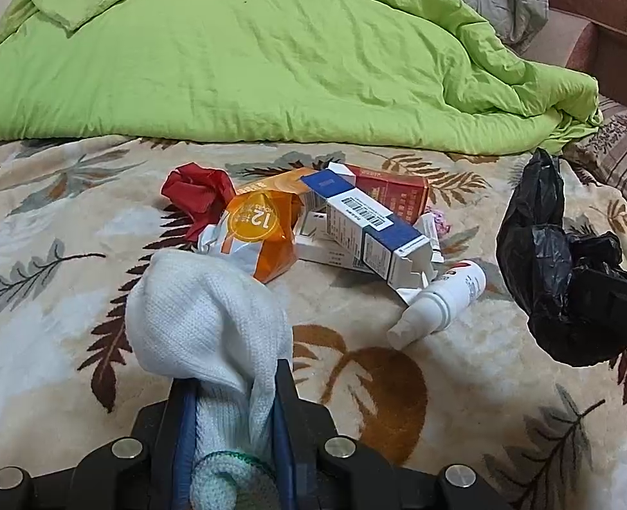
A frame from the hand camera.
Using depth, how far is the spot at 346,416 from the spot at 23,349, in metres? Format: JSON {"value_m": 0.194}
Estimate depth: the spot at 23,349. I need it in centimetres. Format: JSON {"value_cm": 18.7}
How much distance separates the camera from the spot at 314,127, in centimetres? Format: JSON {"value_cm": 52.8}
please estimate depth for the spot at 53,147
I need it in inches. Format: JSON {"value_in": 17.2}
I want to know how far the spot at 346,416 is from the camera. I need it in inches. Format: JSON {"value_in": 7.7}
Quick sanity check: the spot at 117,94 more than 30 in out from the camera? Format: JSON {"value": false}
